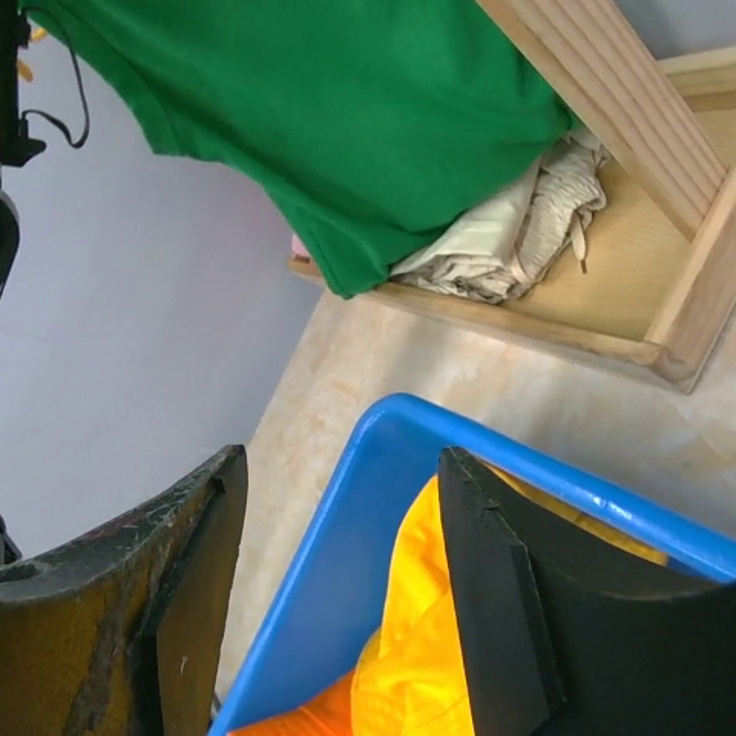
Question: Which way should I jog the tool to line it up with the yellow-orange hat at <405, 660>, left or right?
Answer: Right

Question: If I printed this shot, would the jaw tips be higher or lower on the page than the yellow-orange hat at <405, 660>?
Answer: Higher

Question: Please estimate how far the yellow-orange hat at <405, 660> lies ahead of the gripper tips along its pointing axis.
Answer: 11 mm

